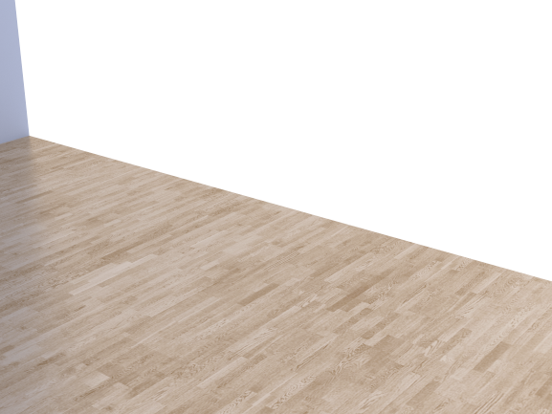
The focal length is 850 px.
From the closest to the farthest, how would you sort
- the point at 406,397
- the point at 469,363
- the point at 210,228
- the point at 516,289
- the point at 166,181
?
the point at 406,397 < the point at 469,363 < the point at 516,289 < the point at 210,228 < the point at 166,181

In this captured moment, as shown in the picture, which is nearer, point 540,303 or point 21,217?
point 540,303

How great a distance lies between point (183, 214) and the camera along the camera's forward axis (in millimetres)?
3556

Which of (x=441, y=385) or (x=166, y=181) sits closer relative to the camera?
(x=441, y=385)

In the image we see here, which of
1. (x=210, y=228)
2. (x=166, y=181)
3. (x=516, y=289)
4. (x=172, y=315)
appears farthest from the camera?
(x=166, y=181)

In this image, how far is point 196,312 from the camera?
276cm

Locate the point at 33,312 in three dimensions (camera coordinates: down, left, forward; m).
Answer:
(0.35, 0.80, 2.75)

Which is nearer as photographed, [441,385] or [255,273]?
[441,385]

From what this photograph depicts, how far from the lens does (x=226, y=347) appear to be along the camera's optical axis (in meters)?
2.56

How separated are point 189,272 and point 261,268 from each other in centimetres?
26

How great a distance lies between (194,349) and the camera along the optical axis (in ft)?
8.35

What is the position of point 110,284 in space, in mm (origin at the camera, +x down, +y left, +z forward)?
(272, 580, 2945)

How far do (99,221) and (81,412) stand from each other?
135cm

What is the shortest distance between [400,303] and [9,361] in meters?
1.26

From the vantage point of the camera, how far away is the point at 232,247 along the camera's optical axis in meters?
3.25

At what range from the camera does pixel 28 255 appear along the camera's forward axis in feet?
10.4

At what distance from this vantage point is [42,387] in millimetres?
2347

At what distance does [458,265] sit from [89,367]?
140cm

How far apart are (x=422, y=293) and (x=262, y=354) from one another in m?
0.67

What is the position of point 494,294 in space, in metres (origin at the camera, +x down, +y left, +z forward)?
(0.29, -0.73, 2.90)

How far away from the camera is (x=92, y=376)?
2404 mm

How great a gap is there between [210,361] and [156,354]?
171mm

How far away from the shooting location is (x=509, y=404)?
7.55ft
